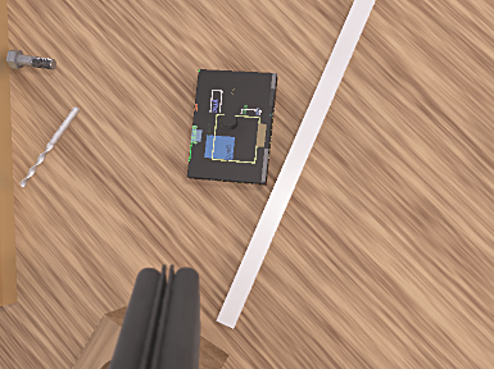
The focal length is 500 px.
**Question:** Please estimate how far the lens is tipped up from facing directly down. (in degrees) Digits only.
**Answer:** 10

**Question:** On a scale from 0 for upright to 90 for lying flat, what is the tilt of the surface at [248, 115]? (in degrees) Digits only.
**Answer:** 90

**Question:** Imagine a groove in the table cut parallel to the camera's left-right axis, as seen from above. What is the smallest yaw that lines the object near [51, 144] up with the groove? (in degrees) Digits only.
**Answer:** 52

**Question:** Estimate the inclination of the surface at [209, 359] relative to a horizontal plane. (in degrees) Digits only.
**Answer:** 90

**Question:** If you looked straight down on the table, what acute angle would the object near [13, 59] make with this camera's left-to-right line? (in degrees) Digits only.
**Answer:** 11

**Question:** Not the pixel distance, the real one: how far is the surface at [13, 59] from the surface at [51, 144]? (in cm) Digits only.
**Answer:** 6.7

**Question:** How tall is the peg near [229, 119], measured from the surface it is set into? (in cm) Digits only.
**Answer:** 1.0

